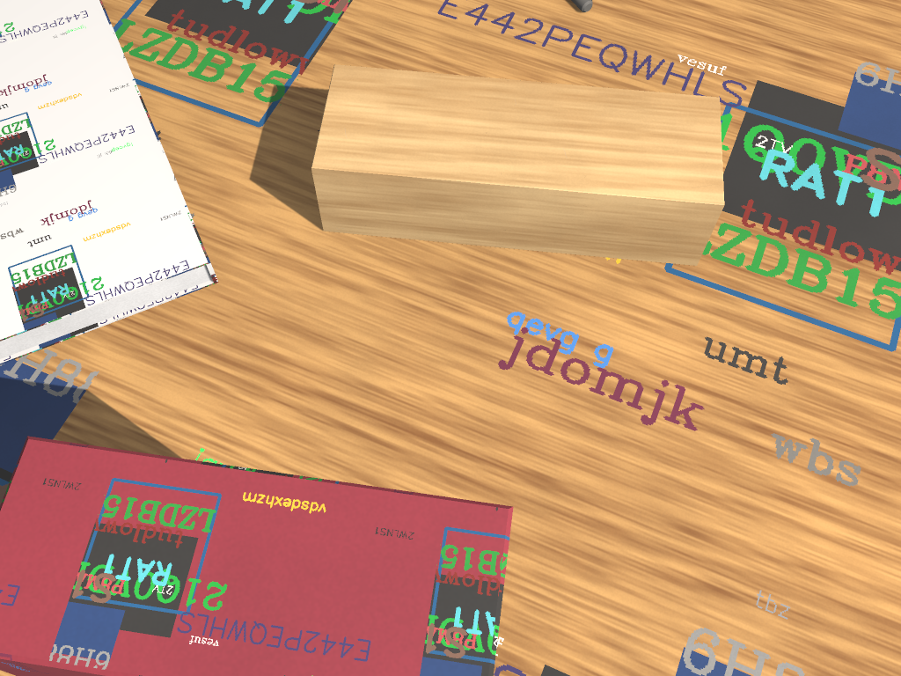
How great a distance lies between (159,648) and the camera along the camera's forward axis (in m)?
0.15

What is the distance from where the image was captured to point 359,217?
400 millimetres

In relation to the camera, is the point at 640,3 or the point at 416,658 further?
the point at 640,3

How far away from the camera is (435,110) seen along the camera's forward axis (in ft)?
1.27

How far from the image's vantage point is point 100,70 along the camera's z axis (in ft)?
1.42

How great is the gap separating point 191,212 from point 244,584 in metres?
0.29

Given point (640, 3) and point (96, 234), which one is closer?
point (96, 234)

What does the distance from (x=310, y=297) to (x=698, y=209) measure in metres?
0.17

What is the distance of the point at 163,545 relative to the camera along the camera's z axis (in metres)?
0.15

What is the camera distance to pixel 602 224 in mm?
385

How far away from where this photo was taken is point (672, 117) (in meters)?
0.39

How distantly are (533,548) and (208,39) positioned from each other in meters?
0.30

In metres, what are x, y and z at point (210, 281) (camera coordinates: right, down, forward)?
(-0.104, -0.025, 0.398)

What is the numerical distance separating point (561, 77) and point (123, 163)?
0.699 ft

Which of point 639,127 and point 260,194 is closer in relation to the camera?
point 639,127

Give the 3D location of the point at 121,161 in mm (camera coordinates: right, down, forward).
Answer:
(-146, -79, 408)

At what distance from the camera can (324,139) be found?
1.243ft
